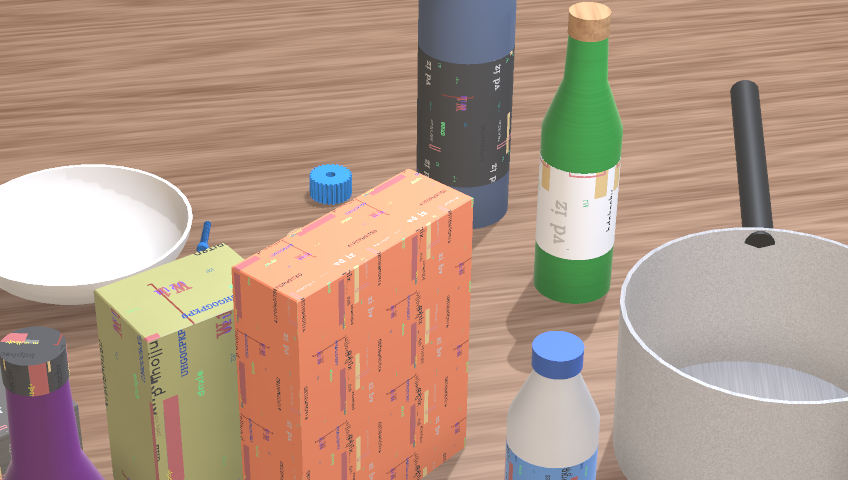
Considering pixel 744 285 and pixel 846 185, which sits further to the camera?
pixel 846 185

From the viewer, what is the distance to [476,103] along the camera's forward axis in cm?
139.0

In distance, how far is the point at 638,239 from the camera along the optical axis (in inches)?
56.79

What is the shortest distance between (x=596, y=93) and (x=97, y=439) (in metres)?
0.427

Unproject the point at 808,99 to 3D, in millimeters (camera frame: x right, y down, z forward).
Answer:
(354, -130, 1648)

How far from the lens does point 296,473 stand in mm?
1084

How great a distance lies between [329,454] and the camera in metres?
1.094

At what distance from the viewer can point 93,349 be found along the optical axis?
51.48 inches

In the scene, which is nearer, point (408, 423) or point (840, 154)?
point (408, 423)

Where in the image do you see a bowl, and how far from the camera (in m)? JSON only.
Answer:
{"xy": [86, 230], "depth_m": 1.434}

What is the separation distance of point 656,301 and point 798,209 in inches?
11.60

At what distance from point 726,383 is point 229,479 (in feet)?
1.201

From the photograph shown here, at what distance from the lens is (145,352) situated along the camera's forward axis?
1066mm

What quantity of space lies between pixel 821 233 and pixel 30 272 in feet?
2.074

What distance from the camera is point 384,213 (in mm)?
1093

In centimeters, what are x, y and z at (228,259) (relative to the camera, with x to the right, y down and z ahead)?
(-12.4, 1.2, 113.4)

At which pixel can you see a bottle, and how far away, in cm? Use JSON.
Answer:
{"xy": [579, 168], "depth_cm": 130.0}

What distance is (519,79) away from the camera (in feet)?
5.496

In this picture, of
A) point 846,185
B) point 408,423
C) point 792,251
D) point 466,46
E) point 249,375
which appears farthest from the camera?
point 846,185
